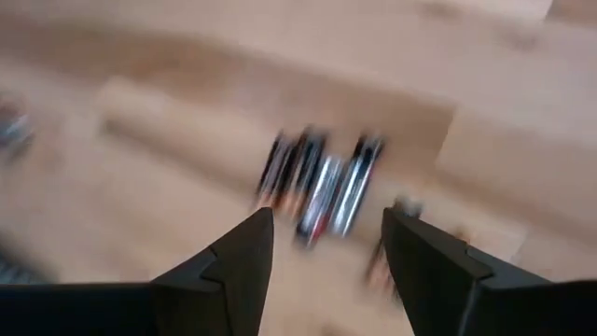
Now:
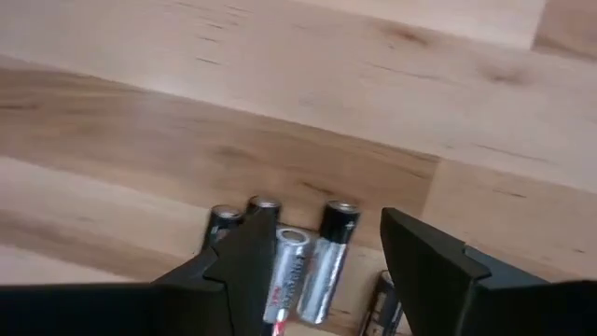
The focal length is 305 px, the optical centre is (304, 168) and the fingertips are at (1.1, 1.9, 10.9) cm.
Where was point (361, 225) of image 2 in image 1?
[384, 157]
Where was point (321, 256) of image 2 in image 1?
[349, 180]
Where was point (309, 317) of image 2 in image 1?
[337, 228]
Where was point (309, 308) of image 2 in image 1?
[337, 220]
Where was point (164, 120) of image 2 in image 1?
[257, 70]
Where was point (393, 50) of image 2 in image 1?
[428, 22]
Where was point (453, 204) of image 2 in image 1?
[465, 149]
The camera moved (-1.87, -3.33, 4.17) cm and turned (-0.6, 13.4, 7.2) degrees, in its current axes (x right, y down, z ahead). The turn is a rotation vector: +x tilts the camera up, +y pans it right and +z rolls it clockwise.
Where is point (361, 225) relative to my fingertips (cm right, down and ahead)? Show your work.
Same point in image 1: (384, 157)
Lens distortion: small
Corrected for the turn = (384, 157) rotated by (0.6, -13.4, -7.2) degrees = (309, 149)
Parallax in y = 149 - 225 = -76 px
Pixels from centre = 149 - 168 = -19 px
Depth = (focal length × move down - pixels from centre × move ahead) / parallax = (305 × (-3.33) - (-19) × 4.17) / (-76) = (-1015.65 - (-79.23)) / (-76) = -936.42 / (-76) = 12.3 cm
Right of the camera = (x - centre x) × depth / focal length = (361 - 304) × 12.3 / 305 = 2.3 cm
Down from the camera = (y - centre y) × depth / focal length = (225 - 168) × 12.3 / 305 = 2.3 cm
From the fingertips = (right, down, depth) - fingertips = (2.3, 2.3, 12.3) - (1.1, 1.9, 10.9) = (1.2, 0.4, 1.4) cm
Would closing now pinch that exact spot? maybe
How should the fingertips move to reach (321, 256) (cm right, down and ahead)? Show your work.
Same point in image 1: (349, 180)
Lens distortion: small
Corrected for the turn = (349, 180) rotated by (0.6, -13.4, -7.2) degrees = (278, 176)
Parallax in y = 176 - 256 = -80 px
Pixels from centre = 176 - 168 = 8 px
Depth = (focal length × move down - pixels from centre × move ahead) / parallax = (305 × (-3.33) - 8 × 4.17) / (-80) = (-1015.65 - 33.36) / (-80) = -1049.01 / (-80) = 13.1 cm
Right of the camera = (x - centre x) × depth / focal length = (321 - 304) × 13.1 / 305 = 0.7 cm
Down from the camera = (y - centre y) × depth / focal length = (256 - 168) × 13.1 / 305 = 3.8 cm
From the fingertips = (right, down, depth) - fingertips = (0.7, 3.8, 13.1) - (1.1, 1.9, 10.9) = (-0.4, 1.9, 2.2) cm
Would closing now pinch that exact spot? no
